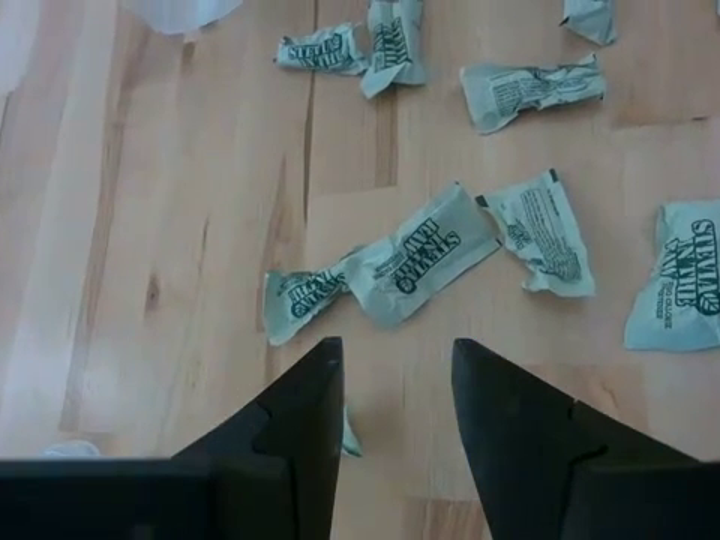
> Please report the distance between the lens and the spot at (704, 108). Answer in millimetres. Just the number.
184
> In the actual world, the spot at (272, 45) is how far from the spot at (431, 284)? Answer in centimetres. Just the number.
16.2
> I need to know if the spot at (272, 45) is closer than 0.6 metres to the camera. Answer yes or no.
Yes.
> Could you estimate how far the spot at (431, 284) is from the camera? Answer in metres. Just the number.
0.196
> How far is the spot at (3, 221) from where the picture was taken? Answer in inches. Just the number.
11.5
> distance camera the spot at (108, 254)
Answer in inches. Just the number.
10.2
